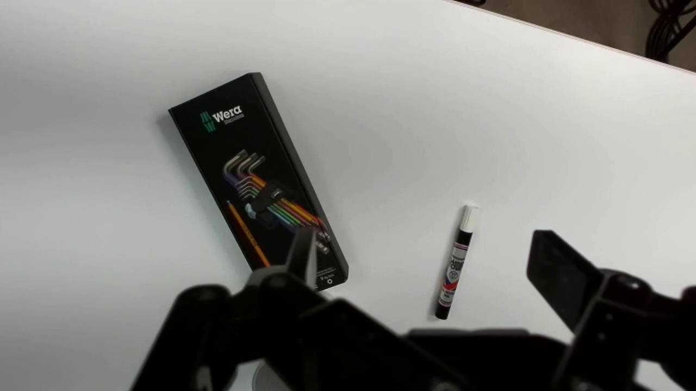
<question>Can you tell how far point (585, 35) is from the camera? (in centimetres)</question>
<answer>about 107.9 centimetres</answer>
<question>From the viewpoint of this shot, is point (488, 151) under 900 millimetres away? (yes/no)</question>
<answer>yes</answer>
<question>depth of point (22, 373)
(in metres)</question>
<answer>about 0.547 metres</answer>
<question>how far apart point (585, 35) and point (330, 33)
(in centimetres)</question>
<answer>about 98.0 centimetres</answer>
